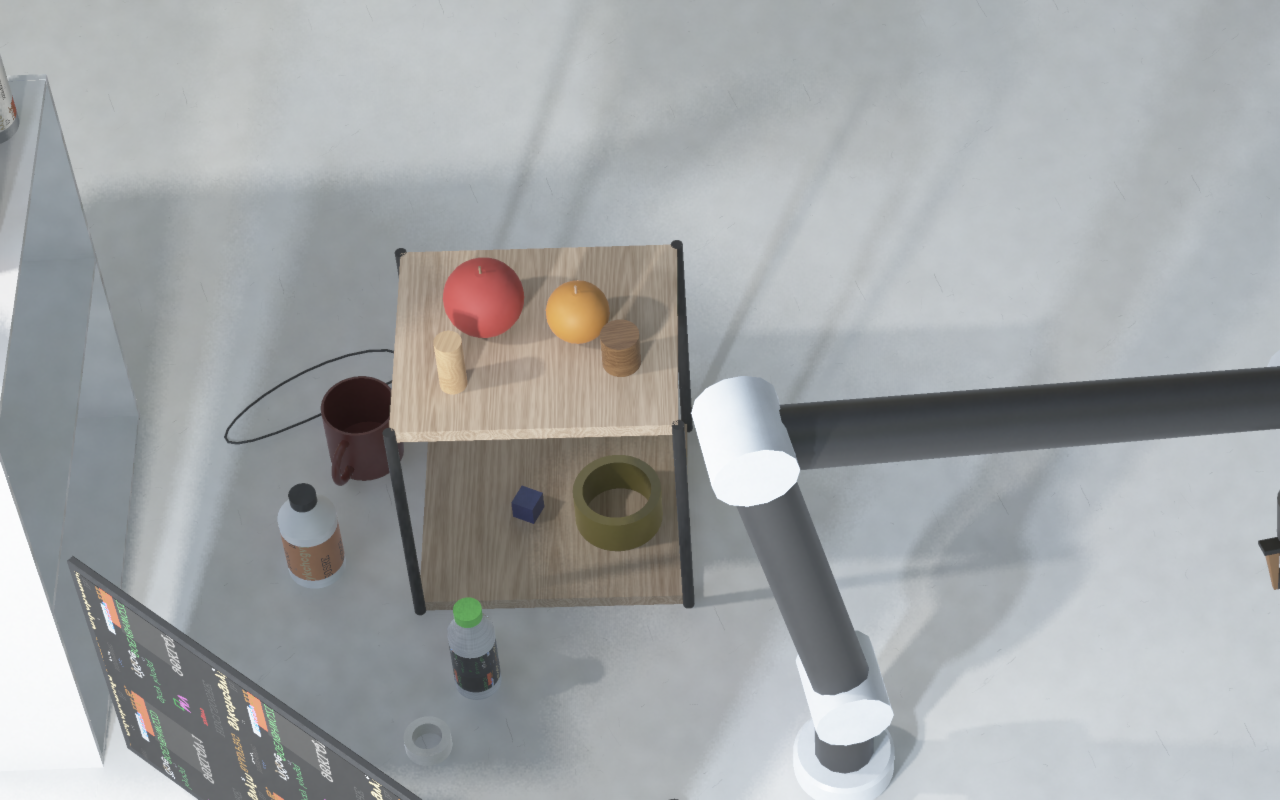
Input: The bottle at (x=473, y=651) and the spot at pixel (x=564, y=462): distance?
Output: 0.33 metres
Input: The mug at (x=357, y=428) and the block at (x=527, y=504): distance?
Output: 0.25 metres
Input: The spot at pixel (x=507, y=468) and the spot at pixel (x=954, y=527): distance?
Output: 0.50 metres
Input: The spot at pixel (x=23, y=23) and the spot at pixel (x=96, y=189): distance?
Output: 0.32 metres
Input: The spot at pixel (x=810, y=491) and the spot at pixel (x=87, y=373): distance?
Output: 0.83 metres
